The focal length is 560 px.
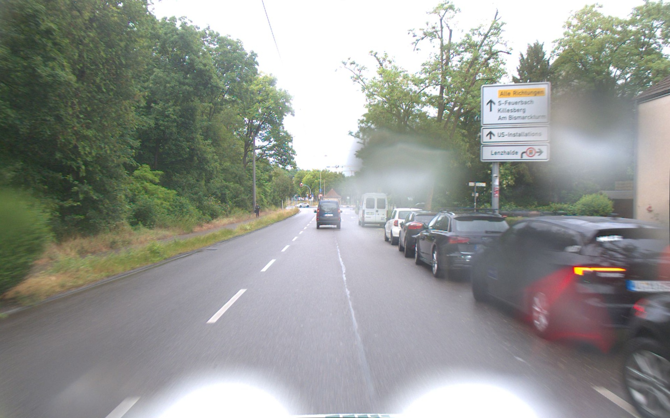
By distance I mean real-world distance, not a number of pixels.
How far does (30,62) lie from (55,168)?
8255mm

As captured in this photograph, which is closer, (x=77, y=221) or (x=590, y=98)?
(x=77, y=221)

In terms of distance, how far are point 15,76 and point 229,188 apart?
45455 mm

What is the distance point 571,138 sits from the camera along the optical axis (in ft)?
120

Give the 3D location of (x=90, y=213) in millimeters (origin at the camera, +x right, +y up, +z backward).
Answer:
(-10151, -296, -22914)

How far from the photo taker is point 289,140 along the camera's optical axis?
77.5 m

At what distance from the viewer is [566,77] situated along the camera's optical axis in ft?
127

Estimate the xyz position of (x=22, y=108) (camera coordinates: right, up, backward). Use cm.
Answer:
(-1091, 318, -1935)

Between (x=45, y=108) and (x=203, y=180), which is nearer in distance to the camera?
(x=45, y=108)

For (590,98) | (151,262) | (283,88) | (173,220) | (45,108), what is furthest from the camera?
(283,88)

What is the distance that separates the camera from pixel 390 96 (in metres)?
31.9

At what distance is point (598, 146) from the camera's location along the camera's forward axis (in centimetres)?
3960

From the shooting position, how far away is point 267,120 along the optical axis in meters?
75.3

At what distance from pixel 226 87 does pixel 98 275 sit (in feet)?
133

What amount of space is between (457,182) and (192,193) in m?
24.1

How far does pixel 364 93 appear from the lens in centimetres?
3299

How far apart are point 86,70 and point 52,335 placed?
1811 centimetres

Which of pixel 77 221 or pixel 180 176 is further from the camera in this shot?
pixel 180 176

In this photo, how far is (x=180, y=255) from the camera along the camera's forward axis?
18.3 meters

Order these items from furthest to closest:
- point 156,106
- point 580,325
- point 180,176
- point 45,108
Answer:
1. point 180,176
2. point 156,106
3. point 45,108
4. point 580,325

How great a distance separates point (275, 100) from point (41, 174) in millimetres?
50823

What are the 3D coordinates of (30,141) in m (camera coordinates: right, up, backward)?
(-12.39, 2.46, -22.54)

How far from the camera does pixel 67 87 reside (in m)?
20.0
